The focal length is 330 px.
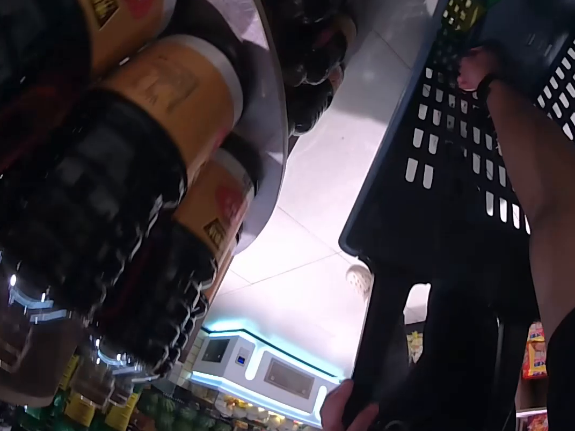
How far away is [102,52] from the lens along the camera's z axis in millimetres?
166

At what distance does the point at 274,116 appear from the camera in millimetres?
314

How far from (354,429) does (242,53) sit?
385 millimetres

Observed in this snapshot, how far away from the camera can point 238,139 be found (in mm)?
341

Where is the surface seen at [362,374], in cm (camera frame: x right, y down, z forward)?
(8.5, 18.8, 35.1)

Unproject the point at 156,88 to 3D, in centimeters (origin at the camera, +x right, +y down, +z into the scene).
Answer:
(-8.6, -8.1, 19.1)

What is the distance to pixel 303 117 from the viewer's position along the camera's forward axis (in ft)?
1.99

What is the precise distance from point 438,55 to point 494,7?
0.631 feet

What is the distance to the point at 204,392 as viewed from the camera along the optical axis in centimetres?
261.4

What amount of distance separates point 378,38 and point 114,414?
1003mm

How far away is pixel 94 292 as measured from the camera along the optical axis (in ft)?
0.55

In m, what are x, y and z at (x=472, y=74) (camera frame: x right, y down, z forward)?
(0.297, -0.232, 0.441)

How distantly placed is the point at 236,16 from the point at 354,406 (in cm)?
42.1

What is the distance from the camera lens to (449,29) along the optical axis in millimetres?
561

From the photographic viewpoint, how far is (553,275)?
7.64 inches

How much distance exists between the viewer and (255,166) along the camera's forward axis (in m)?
0.36

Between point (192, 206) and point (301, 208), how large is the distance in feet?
3.38
